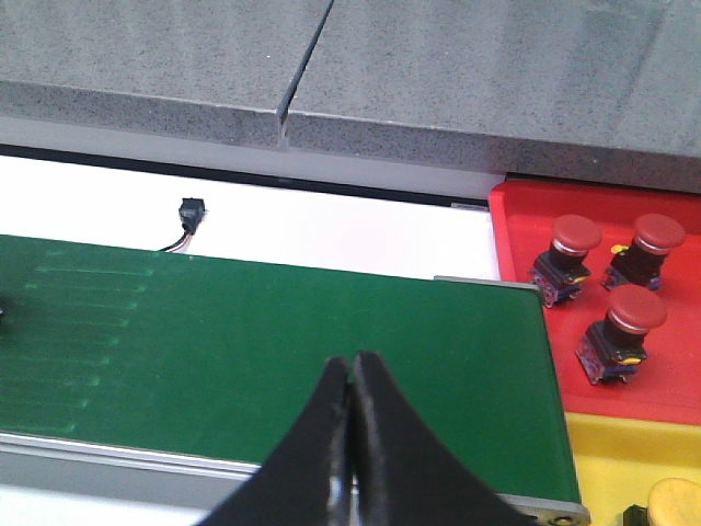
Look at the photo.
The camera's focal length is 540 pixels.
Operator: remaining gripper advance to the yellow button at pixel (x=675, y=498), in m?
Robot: Something like 0.120 metres.
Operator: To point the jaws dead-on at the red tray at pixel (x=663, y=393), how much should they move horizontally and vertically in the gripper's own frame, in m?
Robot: Move 0.232 metres to the right and 0.173 metres down.
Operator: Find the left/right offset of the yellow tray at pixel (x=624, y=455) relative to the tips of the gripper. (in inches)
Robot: My estimate is 7.2 inches to the right.
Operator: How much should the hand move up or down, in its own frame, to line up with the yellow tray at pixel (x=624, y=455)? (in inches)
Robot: Move 7.4 inches down.
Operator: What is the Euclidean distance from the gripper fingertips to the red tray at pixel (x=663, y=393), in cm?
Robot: 38.2 centimetres from the fingertips.
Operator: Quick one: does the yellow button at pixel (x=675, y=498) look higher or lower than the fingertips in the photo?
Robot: The yellow button at pixel (x=675, y=498) is lower in the photo.
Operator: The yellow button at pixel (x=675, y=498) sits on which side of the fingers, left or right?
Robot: Right for the yellow button at pixel (x=675, y=498).
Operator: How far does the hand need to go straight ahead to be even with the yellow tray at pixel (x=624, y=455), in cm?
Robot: 20.0 centimetres in the pointing direction.
